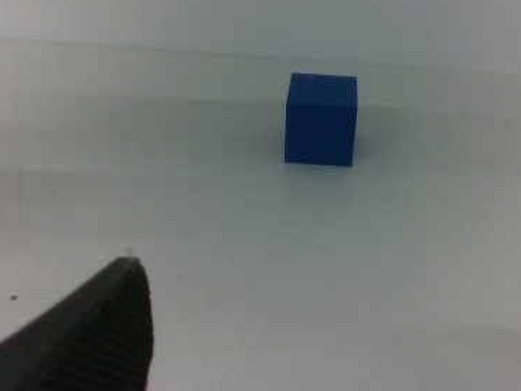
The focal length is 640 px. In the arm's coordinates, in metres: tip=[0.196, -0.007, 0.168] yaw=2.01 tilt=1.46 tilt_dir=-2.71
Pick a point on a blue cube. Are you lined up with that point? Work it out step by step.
Blue cube: at (322, 118)
Going straight down, the gripper lands: below the image
Error right in the image ≈ 0.006 m
Error up in the image ≈ 0.324 m
Image right, in the arm's axes = (cos(yaw), sin(yaw)) = (cos(2.01), sin(2.01)) = (-0.425, 0.905)
Image up, in the arm's axes = (-sin(yaw), cos(yaw)) = (-0.905, -0.425)
Move = error right * image right + error up * image up = 0.006 * (-0.425, 0.905) + 0.324 * (-0.905, -0.425) = (-0.296, -0.132) m
Target = tip + move = (0.196, -0.007) + (-0.296, -0.132) = (-0.100, -0.139) m
Length of the move = sqrt((-0.296)^2 + (-0.132)^2) = 0.324 m
Lined up (within 0.02 m)? 0.324 >= 0.02, so no
